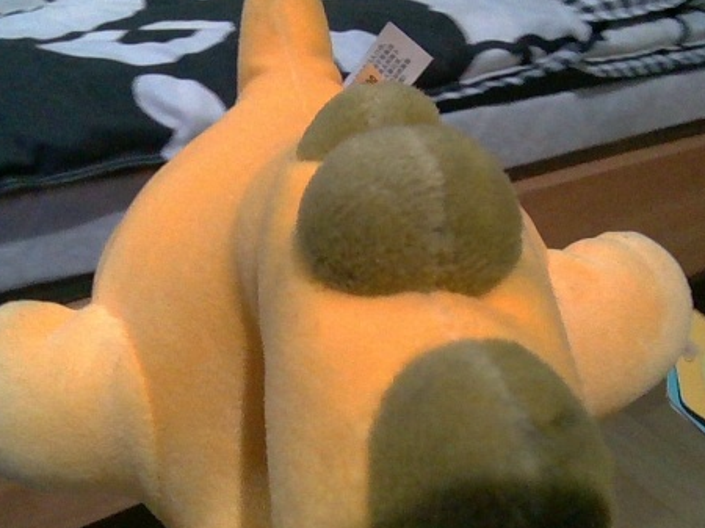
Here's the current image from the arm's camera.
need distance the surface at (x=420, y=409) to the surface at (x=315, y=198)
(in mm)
26
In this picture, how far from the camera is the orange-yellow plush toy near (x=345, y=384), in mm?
60
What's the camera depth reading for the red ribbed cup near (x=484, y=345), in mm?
Not in view.
